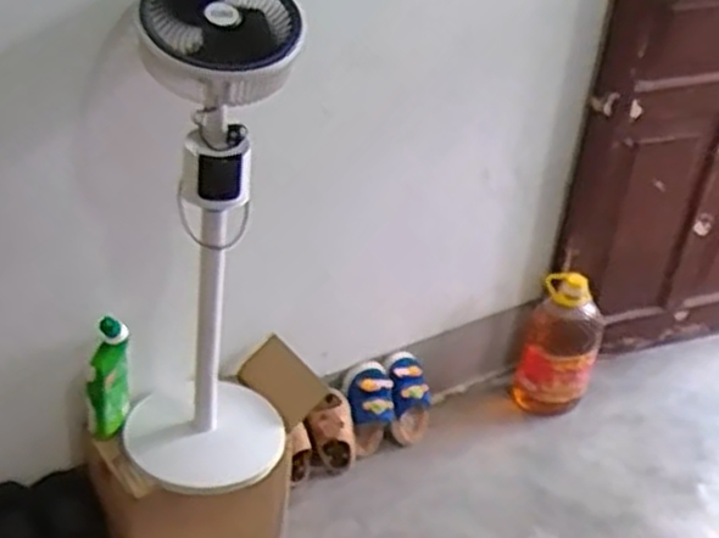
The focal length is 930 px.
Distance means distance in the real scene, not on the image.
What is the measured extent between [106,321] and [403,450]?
2.958ft

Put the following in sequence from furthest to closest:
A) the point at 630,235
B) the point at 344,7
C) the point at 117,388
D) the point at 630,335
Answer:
the point at 630,335
the point at 630,235
the point at 344,7
the point at 117,388

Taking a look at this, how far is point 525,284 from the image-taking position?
2359 millimetres

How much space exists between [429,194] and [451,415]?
0.646 m

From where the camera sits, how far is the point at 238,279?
1.855 meters

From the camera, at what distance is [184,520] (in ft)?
5.408

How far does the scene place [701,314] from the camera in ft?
8.839

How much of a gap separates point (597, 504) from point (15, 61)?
5.180 ft

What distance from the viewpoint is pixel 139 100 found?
139.4 centimetres

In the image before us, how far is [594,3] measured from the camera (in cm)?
208.0

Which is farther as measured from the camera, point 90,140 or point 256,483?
point 256,483

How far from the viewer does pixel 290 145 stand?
5.900 ft

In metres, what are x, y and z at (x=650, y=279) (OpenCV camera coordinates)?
(0.752, 0.030, 2.502)

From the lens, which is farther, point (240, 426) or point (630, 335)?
point (630, 335)

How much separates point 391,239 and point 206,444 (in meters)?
0.624

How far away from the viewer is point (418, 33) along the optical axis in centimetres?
188.7

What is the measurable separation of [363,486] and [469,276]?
21.13 inches

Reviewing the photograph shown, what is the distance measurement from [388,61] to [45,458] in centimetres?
101.0

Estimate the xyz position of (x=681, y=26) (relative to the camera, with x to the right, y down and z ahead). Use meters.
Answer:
(0.690, -0.521, 2.102)

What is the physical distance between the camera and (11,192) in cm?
137.0

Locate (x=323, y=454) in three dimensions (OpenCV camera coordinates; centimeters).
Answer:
(-8.2, 41.3, 204.8)

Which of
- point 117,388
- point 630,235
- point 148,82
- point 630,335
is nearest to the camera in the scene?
point 148,82

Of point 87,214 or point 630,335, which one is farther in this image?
point 630,335
